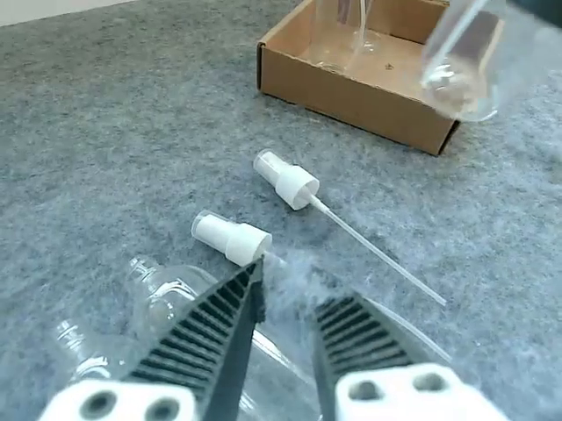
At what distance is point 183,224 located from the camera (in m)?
0.233

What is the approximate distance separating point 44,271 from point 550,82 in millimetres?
413

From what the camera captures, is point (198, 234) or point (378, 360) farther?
point (198, 234)

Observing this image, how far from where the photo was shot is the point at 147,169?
10.21 inches

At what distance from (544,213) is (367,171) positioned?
113 millimetres

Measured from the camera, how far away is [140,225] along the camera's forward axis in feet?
0.758

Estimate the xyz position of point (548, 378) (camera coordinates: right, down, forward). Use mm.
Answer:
(126, 80, 186)

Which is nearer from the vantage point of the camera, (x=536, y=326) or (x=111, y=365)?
(x=111, y=365)

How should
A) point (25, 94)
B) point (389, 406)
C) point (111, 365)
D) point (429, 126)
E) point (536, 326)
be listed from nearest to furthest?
1. point (389, 406)
2. point (111, 365)
3. point (536, 326)
4. point (429, 126)
5. point (25, 94)

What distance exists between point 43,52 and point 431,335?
367 mm

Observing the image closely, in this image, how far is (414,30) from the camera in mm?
373

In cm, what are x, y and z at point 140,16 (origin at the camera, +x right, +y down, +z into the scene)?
(-13.5, -18.6, 38.4)

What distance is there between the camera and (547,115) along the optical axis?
1.041 feet

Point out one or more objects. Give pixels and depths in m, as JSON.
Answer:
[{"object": "tabletop", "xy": [105, 132], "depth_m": 0.280}]

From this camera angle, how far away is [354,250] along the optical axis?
227mm

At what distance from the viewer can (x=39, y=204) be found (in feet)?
0.778

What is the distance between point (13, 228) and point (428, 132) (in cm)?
26.2

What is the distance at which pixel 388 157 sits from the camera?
27.7cm
